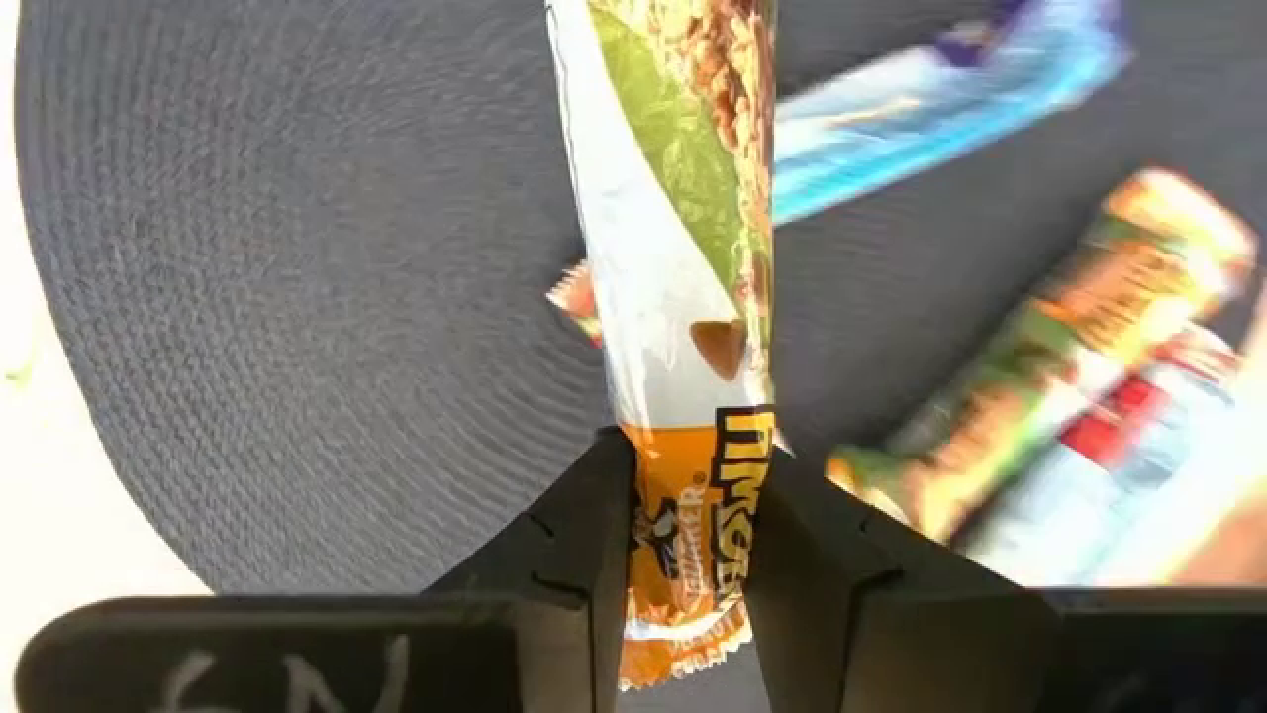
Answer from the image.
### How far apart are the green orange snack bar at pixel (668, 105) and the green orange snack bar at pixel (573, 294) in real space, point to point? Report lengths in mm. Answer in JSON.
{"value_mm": 123}

